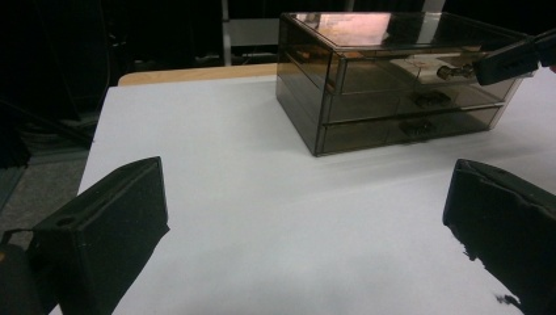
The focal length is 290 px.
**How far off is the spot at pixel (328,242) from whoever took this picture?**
8.1 in.

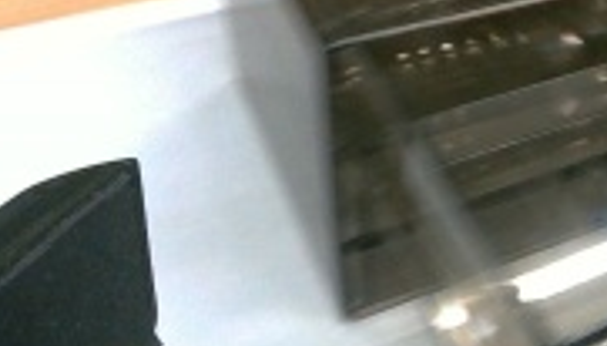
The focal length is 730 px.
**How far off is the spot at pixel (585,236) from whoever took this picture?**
9.4 in.

